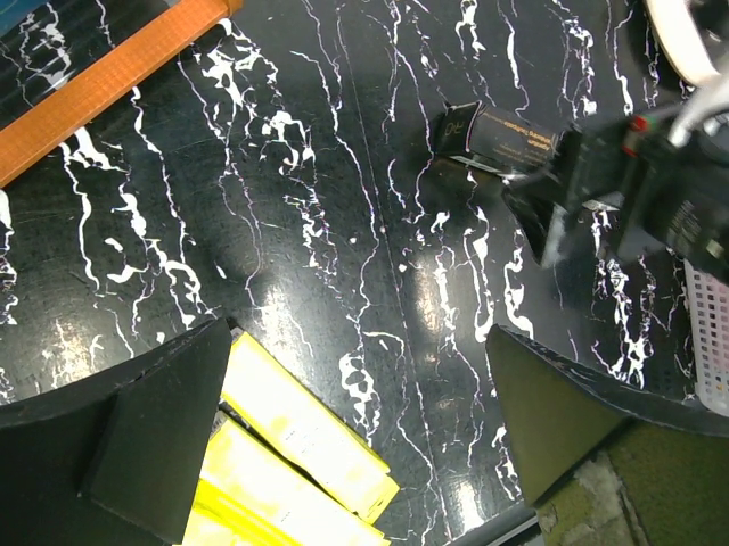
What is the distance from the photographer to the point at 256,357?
0.293m

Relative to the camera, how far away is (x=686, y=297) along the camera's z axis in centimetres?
51.4

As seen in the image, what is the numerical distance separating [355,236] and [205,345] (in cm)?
23.5

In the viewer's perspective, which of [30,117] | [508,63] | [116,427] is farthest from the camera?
[508,63]

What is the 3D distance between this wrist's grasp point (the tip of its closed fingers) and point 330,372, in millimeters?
209

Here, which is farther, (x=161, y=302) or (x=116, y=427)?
(x=161, y=302)

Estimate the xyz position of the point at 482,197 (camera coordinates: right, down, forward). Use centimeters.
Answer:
(10.4, -7.1, 39.6)

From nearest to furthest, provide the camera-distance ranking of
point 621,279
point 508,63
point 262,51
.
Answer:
point 262,51, point 508,63, point 621,279

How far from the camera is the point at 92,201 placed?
281mm

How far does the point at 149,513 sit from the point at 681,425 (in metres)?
0.101

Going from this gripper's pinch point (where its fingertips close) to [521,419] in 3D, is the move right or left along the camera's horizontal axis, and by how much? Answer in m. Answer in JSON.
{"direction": "right", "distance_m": 0.043}

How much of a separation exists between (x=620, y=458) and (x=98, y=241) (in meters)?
0.305

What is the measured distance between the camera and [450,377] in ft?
1.287

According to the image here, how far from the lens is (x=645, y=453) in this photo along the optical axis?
6.8cm

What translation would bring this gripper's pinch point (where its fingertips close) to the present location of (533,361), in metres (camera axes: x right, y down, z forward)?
(0.044, 0.002, -0.039)

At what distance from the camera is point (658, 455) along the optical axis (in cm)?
6.4

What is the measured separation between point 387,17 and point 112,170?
0.780ft

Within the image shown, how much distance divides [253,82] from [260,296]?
6.04 inches

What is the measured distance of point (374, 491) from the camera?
1.097ft

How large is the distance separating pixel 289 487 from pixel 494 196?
0.292 metres

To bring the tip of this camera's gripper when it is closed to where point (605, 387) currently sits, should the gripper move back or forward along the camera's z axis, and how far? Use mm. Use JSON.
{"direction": "back", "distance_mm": 58}

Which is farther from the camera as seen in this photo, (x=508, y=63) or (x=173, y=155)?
(x=508, y=63)

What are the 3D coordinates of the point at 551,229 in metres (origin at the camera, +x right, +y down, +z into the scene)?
(0.113, -0.029, 0.269)

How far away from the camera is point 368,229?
355 millimetres

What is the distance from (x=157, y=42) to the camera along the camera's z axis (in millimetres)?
268

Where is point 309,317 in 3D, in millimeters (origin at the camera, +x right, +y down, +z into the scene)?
(-43, 31, 340)

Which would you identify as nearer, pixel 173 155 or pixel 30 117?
pixel 30 117
